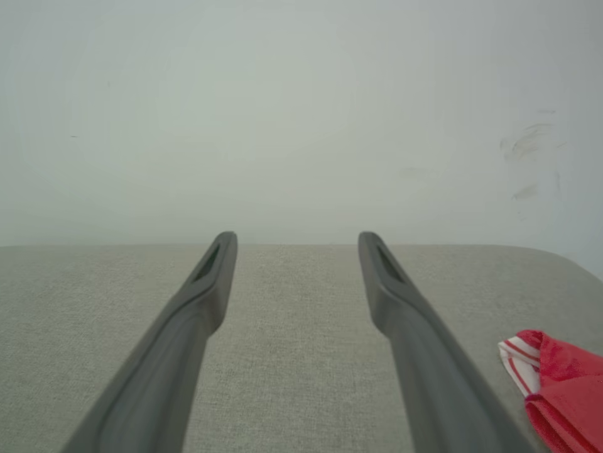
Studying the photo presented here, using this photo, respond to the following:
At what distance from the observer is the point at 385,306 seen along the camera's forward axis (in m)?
0.08

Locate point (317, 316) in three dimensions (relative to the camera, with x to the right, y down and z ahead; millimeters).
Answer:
(17, 94, 321)

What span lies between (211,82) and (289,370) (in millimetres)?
485

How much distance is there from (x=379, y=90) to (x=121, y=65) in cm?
45.9

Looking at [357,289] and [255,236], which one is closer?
[357,289]

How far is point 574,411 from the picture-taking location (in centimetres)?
19.0

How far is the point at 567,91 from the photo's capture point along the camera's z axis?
484mm

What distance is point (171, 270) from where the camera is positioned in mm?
416

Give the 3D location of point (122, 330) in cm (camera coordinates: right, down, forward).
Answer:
(-18.7, 10.8, 31.3)

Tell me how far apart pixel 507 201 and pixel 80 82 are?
83.2 cm

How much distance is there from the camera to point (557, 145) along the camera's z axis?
521 mm

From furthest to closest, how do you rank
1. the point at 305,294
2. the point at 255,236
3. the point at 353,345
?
the point at 255,236, the point at 305,294, the point at 353,345

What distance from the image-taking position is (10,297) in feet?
1.22

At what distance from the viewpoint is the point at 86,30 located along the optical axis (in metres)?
0.51

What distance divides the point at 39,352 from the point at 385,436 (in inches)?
12.88

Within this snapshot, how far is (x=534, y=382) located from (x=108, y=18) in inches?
29.53

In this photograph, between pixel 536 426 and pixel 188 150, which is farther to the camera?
pixel 188 150

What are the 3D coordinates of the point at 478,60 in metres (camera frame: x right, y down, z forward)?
(0.282, -0.263, 0.479)

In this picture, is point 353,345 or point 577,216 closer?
point 353,345

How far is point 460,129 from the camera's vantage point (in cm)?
52.6

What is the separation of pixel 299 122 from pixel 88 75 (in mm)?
403

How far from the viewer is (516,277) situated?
374 millimetres

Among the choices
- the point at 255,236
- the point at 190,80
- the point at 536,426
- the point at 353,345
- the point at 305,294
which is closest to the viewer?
the point at 536,426
